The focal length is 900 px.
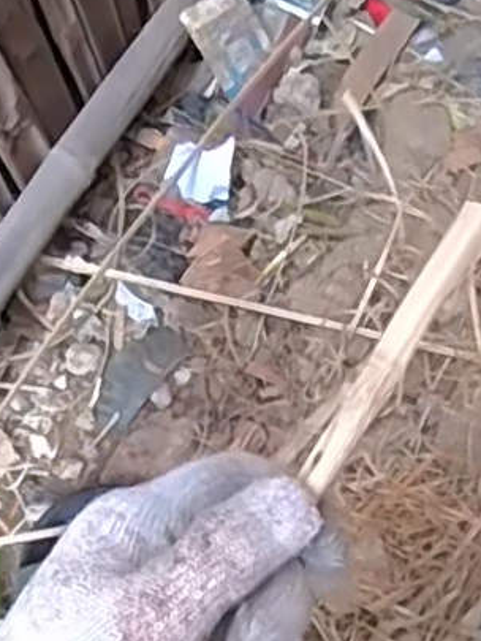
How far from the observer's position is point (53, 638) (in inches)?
11.27

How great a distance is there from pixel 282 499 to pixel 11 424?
24.29 inches

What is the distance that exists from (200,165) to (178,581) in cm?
69.2

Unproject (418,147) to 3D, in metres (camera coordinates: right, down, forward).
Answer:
(0.184, -0.175, 0.929)

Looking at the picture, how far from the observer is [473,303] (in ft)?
2.683

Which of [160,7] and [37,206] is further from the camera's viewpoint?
[160,7]

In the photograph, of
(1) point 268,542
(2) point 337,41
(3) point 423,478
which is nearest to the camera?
(1) point 268,542

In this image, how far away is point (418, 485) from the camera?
30.56 inches

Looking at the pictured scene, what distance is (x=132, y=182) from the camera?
95.5 centimetres

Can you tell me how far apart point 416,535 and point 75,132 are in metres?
0.493

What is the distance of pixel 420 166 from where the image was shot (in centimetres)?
91.7

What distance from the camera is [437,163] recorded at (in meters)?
0.922

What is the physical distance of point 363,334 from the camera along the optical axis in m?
0.836

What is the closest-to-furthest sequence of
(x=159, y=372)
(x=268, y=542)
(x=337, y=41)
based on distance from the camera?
(x=268, y=542), (x=159, y=372), (x=337, y=41)

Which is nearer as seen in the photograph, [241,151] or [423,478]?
[423,478]

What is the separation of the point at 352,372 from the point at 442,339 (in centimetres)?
10.0

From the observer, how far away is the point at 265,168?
96.5 centimetres

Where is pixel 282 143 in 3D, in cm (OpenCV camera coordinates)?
(4.7, -18.5, 97.6)

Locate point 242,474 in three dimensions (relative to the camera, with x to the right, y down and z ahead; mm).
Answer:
(1, 56, 324)

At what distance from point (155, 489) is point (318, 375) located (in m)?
0.534

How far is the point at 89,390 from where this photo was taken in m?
0.889

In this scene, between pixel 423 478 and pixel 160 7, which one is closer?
pixel 423 478

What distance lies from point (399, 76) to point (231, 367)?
0.366m
